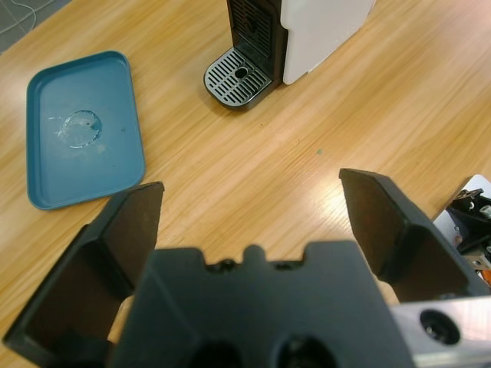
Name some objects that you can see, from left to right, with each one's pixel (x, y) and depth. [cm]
1. blue tray: [84, 139], 34.1 cm
2. black and white coffee machine: [275, 42], 26.3 cm

